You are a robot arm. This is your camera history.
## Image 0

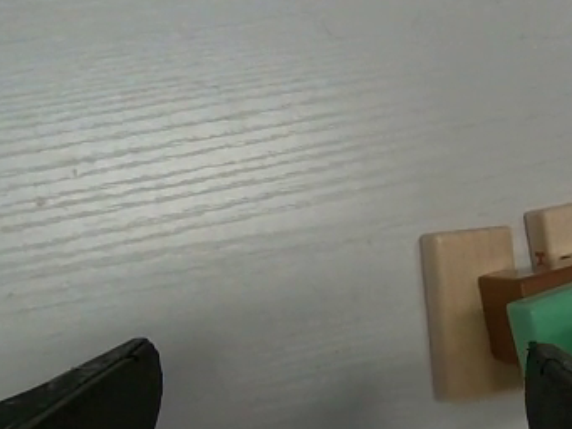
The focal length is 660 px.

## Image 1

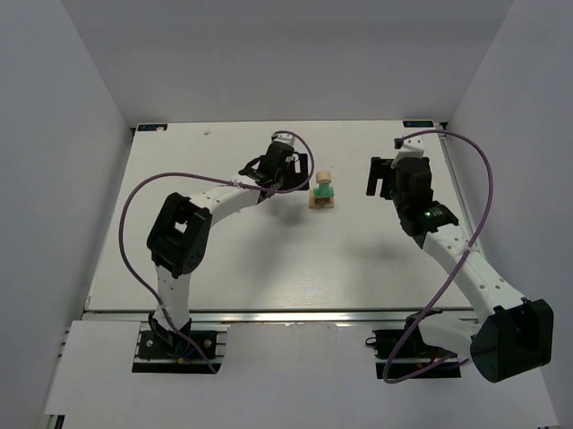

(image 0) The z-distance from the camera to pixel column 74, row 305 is 0.217 meters.
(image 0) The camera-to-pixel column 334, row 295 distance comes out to 0.229 meters.
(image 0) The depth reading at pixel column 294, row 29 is 0.233 meters.
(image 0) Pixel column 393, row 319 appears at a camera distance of 0.232 meters.
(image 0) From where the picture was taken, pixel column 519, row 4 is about 0.246 meters away.
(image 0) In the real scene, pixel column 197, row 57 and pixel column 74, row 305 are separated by 0.090 meters, point to point.
